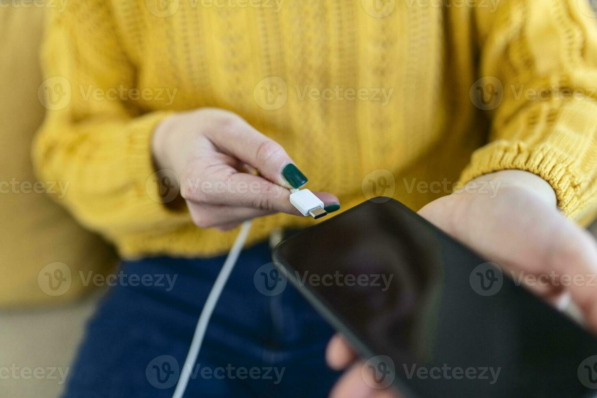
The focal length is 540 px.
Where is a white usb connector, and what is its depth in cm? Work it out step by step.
Pixel: (307, 203)
Edges: (290, 191), (325, 215)
Apparent span = sqrt((325 - 290)**2 + (215 - 191)**2) = 42 px
Actual span ~ 2.3 cm
Depth = focal length * actual span / apparent span = 540 * 2.3 / 42 = 29.6 cm
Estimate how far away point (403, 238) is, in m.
0.278
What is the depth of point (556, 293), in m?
0.258
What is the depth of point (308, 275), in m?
0.276
